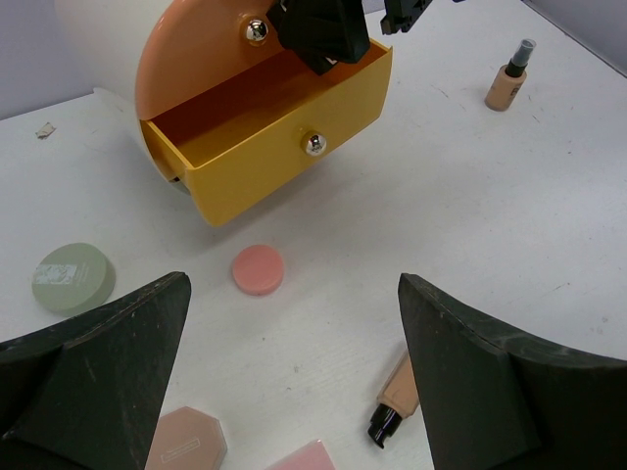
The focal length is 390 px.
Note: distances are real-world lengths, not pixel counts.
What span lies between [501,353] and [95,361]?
86mm

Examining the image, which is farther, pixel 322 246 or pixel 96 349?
pixel 322 246

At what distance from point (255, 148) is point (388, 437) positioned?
27.2 cm

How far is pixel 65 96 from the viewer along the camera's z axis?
0.566 m

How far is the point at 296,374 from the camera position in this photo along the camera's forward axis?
1.239 feet

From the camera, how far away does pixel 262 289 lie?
16.05 inches

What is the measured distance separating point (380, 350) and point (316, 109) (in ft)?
0.790

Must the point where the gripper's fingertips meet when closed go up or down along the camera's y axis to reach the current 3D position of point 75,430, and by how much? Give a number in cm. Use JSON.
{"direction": "down", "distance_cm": 2.3}

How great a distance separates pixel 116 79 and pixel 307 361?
0.998 ft

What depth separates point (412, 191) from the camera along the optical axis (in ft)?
1.594

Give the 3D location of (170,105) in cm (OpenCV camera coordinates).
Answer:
(-11.0, -10.9, 31.2)

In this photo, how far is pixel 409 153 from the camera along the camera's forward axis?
516mm

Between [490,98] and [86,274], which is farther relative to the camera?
[490,98]

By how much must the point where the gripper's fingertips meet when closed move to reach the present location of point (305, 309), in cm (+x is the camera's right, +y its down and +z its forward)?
(0.4, 5.9, 26.1)

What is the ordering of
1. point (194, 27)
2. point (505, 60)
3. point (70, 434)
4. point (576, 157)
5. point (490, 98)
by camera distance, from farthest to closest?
1. point (505, 60)
2. point (490, 98)
3. point (576, 157)
4. point (194, 27)
5. point (70, 434)

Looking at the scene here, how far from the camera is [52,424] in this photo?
0.072 meters

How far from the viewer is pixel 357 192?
19.10 inches

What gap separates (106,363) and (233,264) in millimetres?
330

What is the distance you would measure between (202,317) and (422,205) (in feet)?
0.955

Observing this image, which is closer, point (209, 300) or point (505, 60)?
point (209, 300)

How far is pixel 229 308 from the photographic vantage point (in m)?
0.411

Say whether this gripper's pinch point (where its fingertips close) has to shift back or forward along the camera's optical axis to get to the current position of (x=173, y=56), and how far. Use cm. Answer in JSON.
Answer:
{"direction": "forward", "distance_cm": 13.6}

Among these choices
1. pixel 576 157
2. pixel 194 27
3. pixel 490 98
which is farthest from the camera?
pixel 490 98

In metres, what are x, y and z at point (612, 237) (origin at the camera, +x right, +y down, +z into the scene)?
(0.364, -0.002, 0.451)

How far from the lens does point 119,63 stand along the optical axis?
0.297 metres

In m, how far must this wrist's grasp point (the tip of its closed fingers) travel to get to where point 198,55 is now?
0.230

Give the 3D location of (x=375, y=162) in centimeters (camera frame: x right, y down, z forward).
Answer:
(9.2, -10.2, 50.9)
